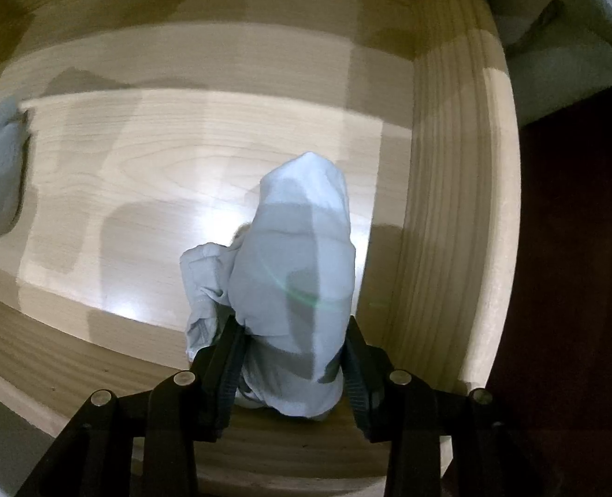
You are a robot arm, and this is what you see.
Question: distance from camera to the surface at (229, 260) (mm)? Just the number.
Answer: 111

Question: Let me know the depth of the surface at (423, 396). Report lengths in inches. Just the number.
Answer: 2.6

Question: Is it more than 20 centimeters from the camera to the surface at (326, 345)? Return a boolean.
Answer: false

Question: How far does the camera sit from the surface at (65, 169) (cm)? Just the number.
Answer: 12.0

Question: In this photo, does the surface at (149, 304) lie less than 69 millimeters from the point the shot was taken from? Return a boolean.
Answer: false

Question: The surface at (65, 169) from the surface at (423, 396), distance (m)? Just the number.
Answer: 0.202

